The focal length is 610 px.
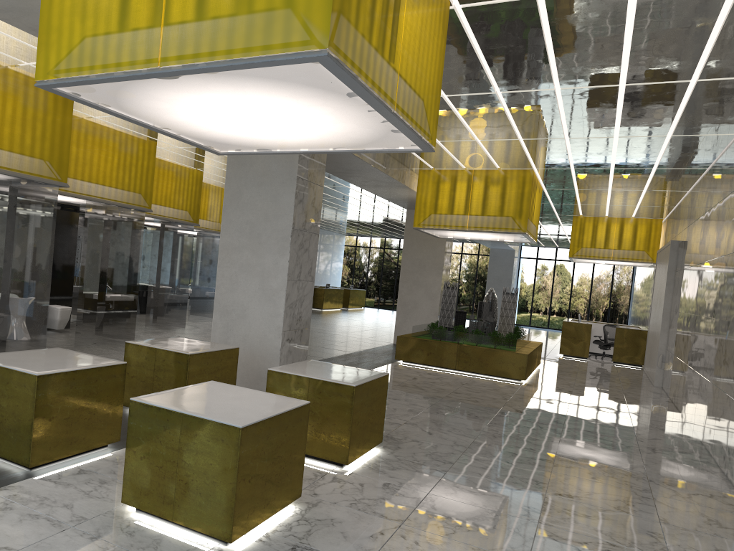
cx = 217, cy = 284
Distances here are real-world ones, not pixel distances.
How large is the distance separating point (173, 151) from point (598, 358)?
2055 centimetres

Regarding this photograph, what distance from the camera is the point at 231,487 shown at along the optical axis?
5.44 metres

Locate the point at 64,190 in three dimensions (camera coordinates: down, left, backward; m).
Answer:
(-2.31, 3.77, -14.99)

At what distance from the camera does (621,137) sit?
12559 millimetres

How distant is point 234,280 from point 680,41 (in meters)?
7.89

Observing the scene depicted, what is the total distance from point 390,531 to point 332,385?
7.24 feet

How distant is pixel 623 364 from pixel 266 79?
25.5 m

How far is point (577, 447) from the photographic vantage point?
1047cm

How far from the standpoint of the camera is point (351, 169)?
16.3 m

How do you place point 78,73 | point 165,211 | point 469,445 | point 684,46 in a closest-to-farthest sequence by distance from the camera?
point 78,73 → point 684,46 → point 469,445 → point 165,211

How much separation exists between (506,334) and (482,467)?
37.0 feet

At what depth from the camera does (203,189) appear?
25.7 meters

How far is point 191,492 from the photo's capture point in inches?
223

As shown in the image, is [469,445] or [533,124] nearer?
[469,445]

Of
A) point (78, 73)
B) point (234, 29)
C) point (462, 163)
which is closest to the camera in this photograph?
point (234, 29)

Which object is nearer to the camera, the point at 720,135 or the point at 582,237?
the point at 720,135

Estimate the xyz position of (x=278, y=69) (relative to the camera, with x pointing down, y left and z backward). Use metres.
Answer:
(-1.72, -0.49, -4.89)

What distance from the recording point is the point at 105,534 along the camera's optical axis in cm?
560

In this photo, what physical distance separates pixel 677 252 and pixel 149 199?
16218 mm

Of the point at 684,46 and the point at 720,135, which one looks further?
the point at 720,135

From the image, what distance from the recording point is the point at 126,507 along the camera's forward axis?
20.5 feet

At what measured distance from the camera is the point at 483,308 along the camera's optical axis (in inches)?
822

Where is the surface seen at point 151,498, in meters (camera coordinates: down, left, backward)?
(2.07, 0.65, -5.90)
